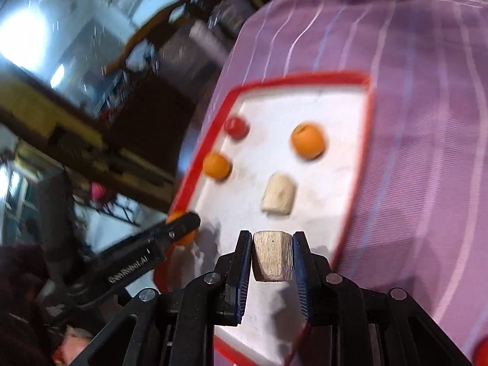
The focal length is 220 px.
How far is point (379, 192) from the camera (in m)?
0.160
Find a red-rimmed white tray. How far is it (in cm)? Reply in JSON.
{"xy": [334, 100], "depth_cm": 22.3}
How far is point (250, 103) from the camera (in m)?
0.301
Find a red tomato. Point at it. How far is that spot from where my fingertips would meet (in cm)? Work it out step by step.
Where the fingertips would meet: at (271, 240), depth ≈ 12.9 cm
Red tomato: at (237, 127), depth ≈ 26.2 cm
Forward = object depth - fingertip depth = 26.2 - 12.9 = 13.3 cm
Right of the fingertips ≈ -4.2 cm
Down from the fingertips ≈ -10.5 cm
Total distance = sqrt(forward^2 + right^2 + down^2) = sqrt(13.3^2 + (-4.2)^2 + (-10.5)^2) = 17.5 cm
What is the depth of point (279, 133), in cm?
24.7
